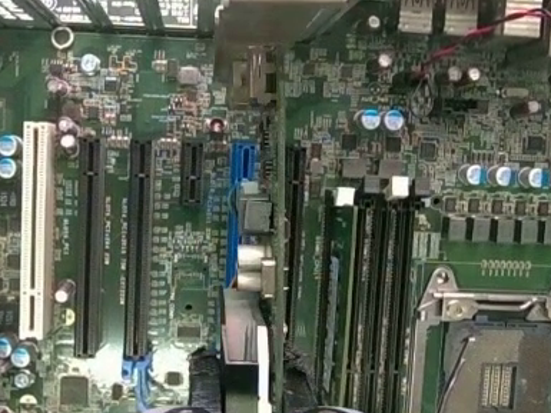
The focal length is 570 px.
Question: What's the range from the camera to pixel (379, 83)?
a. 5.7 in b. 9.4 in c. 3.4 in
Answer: b.

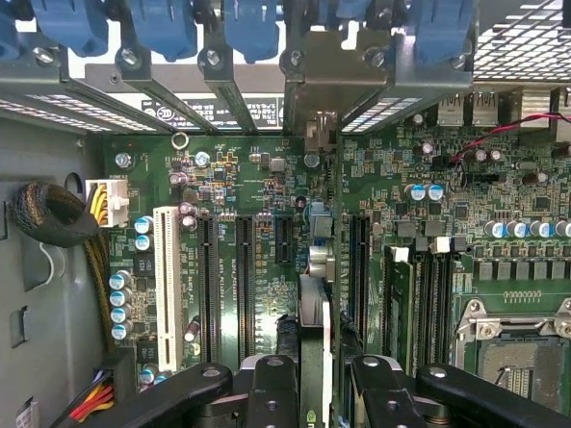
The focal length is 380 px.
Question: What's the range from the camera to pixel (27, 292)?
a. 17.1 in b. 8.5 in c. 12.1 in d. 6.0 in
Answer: d.

